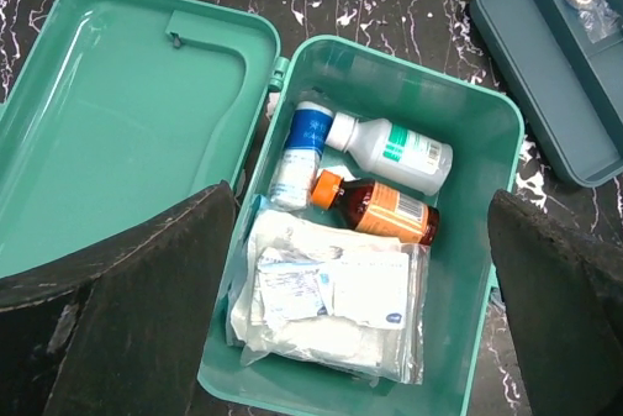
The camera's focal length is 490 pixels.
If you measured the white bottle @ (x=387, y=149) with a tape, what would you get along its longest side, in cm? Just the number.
9.9
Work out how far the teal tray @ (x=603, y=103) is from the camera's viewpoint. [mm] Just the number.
460
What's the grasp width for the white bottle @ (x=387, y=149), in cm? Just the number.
4.2
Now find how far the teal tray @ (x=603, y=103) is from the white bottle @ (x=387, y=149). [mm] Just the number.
231
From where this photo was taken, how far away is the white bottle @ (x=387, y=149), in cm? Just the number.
37.6
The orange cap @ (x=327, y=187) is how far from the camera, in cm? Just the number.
37.1
